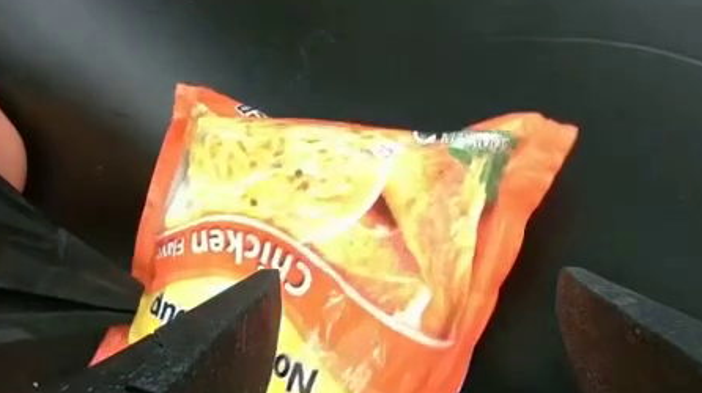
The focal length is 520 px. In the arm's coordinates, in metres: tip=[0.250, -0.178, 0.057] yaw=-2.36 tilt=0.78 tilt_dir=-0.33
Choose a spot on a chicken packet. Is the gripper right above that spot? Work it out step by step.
Chicken packet: pixel (411, 252)
Spot straight below the gripper: (474, 317)
Gap right in the image ≈ -0.016 m
Gap up in the image ≈ 0.018 m
Image right, in the arm's axes = (cos(yaw), sin(yaw)) = (cos(-2.36), sin(-2.36)) = (-0.710, -0.704)
Image up, in the arm's axes = (-sin(yaw), cos(yaw)) = (0.704, -0.710)
Move = gap right × image right + gap up × image up = -0.016 × (-0.710, -0.704) + 0.018 × (0.704, -0.710) = (0.024, -0.002) m
Goal = tip + move = (0.250, -0.178) + (0.024, -0.002) = (0.274, -0.180) m
Distance to move = √(0.024² + (-0.002)²) = 0.024 m
Lined up (within 0.02 m)? 0.024 ≥ 0.02, so no
